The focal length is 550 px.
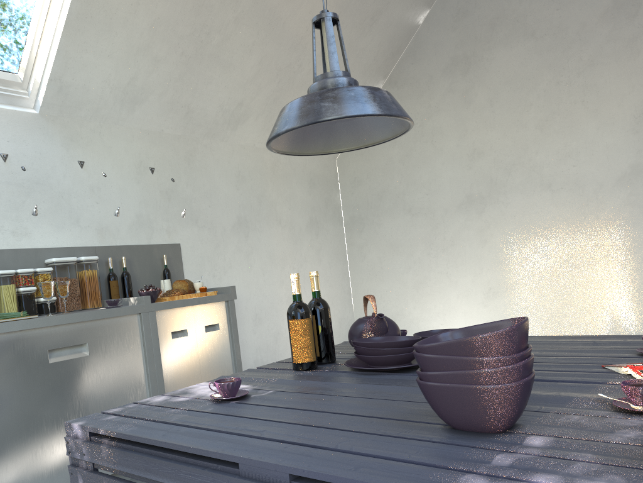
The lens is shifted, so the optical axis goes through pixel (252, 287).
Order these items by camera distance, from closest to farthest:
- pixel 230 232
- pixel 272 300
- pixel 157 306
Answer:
pixel 157 306 → pixel 230 232 → pixel 272 300

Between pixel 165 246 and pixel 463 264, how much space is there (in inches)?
114

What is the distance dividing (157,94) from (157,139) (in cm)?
37

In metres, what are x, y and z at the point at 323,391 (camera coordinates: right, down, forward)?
(0.20, 0.30, 1.59)

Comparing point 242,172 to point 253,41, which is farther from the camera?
point 242,172

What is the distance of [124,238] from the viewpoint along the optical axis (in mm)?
4016

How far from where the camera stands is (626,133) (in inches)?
170

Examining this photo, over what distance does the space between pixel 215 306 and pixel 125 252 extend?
77 cm

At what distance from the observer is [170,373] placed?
355 centimetres

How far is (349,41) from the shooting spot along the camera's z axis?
4.91 metres

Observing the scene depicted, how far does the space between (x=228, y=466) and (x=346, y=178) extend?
5315 millimetres

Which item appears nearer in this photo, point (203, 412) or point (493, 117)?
point (203, 412)

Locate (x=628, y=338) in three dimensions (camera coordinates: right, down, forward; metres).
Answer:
(1.30, 0.17, 1.91)

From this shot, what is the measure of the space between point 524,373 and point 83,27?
3.32 meters

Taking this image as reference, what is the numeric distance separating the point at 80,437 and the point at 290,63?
3997 mm

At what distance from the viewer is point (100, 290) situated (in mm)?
3685

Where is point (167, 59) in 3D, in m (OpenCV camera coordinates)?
(-0.60, -1.62, 3.90)

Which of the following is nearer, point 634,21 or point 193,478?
point 193,478

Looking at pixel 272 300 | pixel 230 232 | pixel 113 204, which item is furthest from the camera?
pixel 272 300

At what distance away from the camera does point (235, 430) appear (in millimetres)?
1271

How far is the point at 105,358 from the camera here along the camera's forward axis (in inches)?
126

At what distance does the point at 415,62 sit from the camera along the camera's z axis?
5419 mm

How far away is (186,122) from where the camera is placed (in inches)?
174
